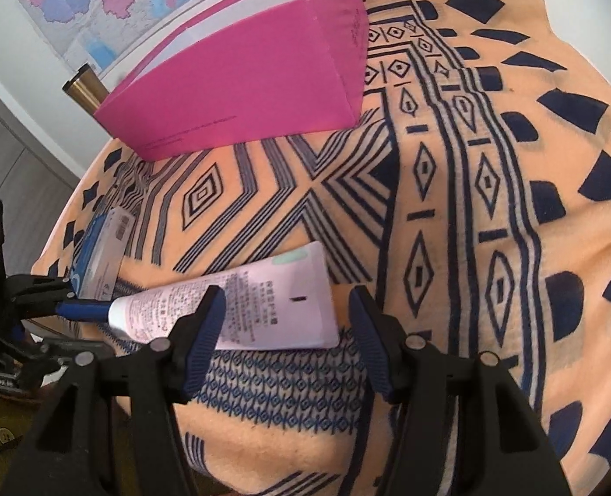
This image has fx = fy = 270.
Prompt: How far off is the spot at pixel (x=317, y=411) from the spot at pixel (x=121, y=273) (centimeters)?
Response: 21.5

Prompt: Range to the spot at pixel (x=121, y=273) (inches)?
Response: 8.4

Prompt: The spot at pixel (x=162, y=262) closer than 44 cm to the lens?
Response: Yes

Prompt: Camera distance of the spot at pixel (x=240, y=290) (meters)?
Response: 0.128

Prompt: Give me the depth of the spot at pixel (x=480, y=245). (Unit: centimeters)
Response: 11.0

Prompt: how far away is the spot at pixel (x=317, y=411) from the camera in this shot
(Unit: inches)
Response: 4.1

